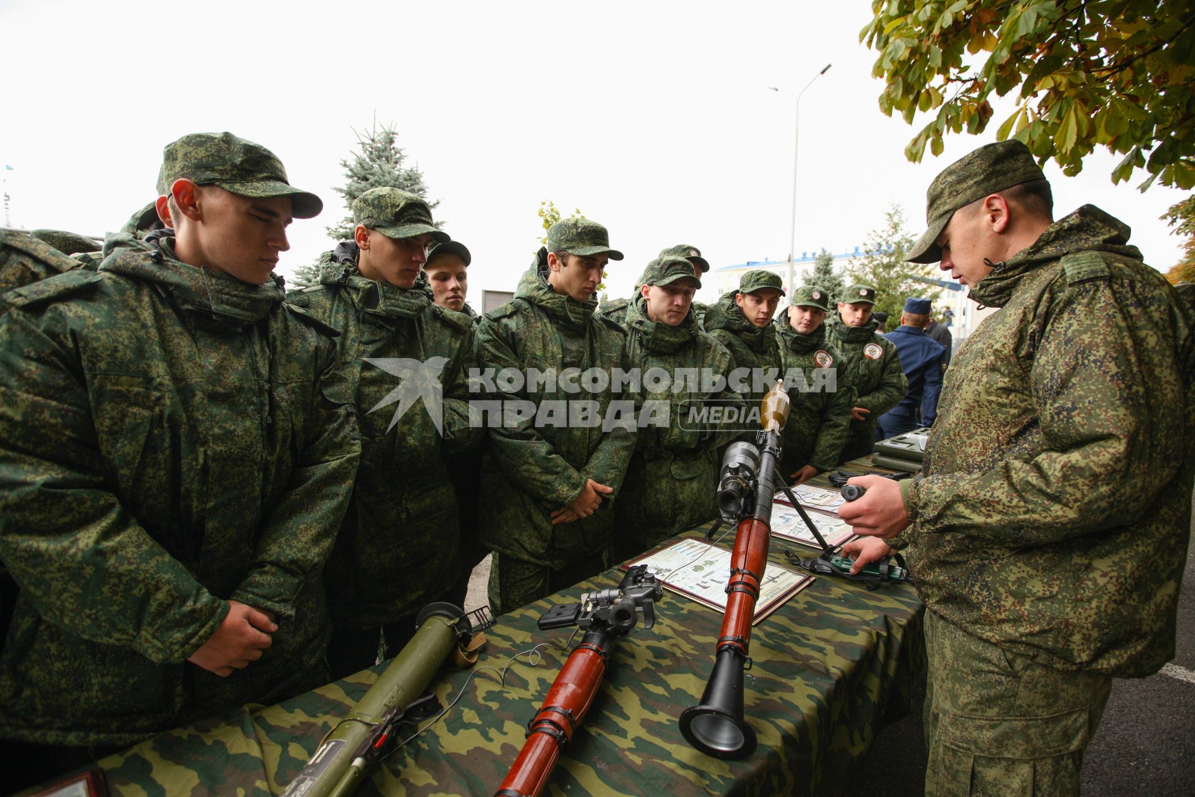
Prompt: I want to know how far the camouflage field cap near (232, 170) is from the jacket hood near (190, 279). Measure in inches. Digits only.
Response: 7.0

